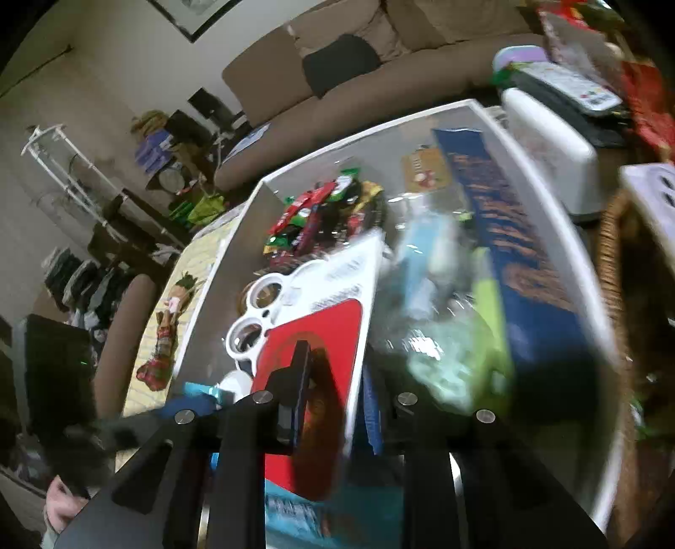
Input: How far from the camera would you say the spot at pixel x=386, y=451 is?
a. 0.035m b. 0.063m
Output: b. 0.063m
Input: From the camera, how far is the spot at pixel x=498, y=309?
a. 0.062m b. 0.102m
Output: b. 0.102m
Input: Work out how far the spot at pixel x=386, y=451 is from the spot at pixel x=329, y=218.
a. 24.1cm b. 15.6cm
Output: a. 24.1cm
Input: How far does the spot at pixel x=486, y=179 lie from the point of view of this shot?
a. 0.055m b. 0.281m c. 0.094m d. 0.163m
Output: d. 0.163m
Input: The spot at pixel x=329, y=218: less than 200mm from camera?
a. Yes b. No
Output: b. No
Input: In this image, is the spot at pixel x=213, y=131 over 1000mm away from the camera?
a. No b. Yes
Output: b. Yes
